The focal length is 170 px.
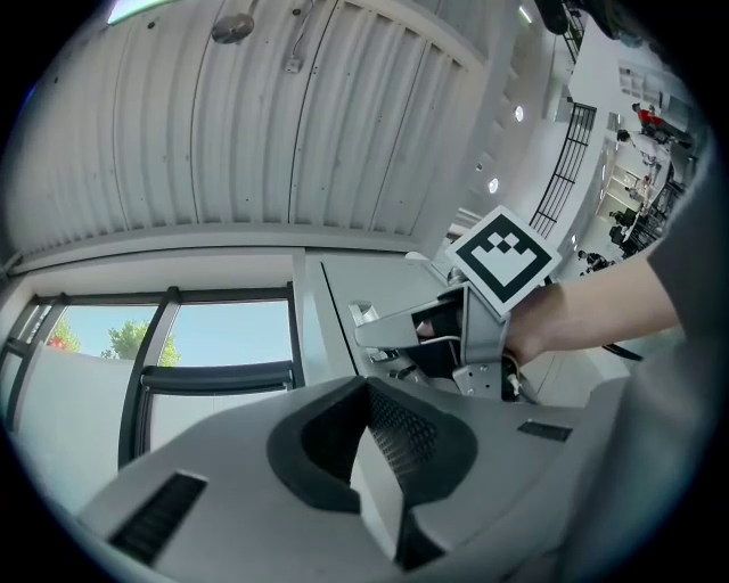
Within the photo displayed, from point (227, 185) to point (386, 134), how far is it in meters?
1.208

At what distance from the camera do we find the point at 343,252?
137.3cm

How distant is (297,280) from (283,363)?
45.5cm

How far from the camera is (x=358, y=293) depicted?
29.9 cm

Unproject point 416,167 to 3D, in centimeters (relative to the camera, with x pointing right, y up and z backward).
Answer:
(46.7, 104.7, -128.8)

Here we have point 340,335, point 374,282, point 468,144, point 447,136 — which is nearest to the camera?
point 340,335

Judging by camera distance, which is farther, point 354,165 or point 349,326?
point 354,165

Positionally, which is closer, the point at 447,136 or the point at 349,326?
the point at 349,326

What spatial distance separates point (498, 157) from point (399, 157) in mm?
5513

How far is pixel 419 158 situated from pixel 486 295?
5.382 feet

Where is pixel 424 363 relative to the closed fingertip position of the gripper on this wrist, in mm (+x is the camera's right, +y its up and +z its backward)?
(60, -31, -65)

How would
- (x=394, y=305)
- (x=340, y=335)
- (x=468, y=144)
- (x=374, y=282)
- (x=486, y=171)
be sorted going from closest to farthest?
(x=340, y=335)
(x=394, y=305)
(x=374, y=282)
(x=468, y=144)
(x=486, y=171)

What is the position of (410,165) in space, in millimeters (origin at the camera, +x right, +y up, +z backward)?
(408, 1045, -1261)

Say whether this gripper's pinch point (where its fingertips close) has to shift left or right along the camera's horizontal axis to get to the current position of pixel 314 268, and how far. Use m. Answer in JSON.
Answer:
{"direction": "left", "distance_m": 0.104}

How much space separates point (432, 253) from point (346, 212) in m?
0.964

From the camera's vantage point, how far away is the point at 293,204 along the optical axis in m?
1.173

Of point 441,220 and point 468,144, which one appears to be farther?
point 441,220

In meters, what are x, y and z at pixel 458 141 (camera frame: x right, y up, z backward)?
(0.790, 1.209, -1.055)

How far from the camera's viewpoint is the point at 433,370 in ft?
0.561

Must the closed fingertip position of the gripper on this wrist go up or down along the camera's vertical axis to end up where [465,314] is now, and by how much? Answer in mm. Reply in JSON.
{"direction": "up", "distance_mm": 34}

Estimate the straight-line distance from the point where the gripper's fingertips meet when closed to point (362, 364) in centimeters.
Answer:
9.2

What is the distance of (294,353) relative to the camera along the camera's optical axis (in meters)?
0.842

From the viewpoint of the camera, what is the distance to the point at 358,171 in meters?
1.178

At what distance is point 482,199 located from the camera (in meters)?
4.622

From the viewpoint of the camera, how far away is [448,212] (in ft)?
4.641

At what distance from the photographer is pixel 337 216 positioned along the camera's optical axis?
1382 mm

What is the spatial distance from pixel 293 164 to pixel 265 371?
4.207ft
